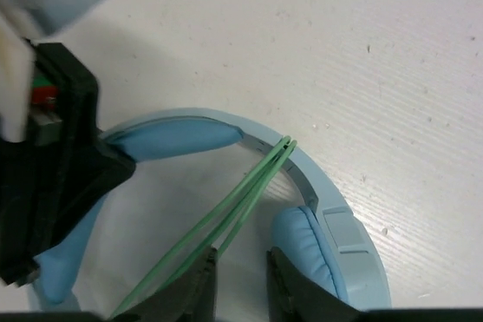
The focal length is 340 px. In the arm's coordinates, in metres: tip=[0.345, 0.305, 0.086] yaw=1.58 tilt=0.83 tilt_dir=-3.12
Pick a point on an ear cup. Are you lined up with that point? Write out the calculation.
Ear cup: pixel (311, 252)
Where the gripper would land, going straight down: (243, 233)
Error right in the image ≈ 0.035 m
Error up in the image ≈ -0.002 m
Image right, in the arm's axes = (cos(yaw), sin(yaw)) = (cos(1.58), sin(1.58)) = (-0.009, 1.000)
Image up, in the arm's axes = (-sin(yaw), cos(yaw)) = (-1.000, -0.009)
Move = error right × image right + error up × image up = 0.035 × (-0.009, 1.000) + (-0.002) × (-1.000, -0.009) = (0.002, 0.035) m
Target = tip + move = (0.345, 0.305) + (0.002, 0.035) = (0.347, 0.340) m
Length of the move = √(0.002² + 0.035²) = 0.035 m
Lined up (within 0.02 m)? 0.035 ≥ 0.02, so no
